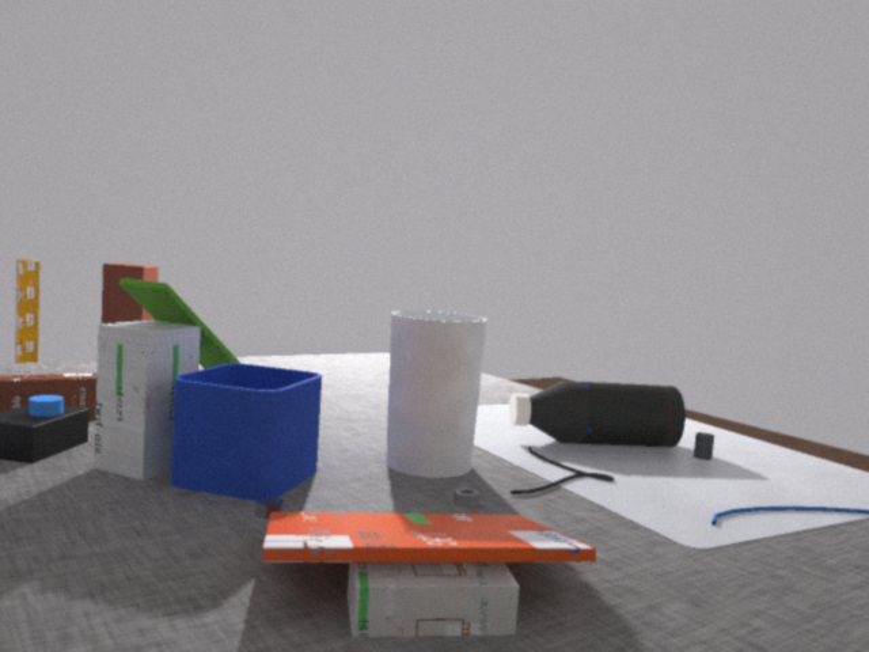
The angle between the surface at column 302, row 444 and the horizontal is 90°.
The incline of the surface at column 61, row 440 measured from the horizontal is 90°.
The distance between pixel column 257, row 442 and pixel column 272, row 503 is 0.04 m.
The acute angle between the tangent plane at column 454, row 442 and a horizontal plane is 88°.
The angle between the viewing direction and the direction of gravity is 84°.
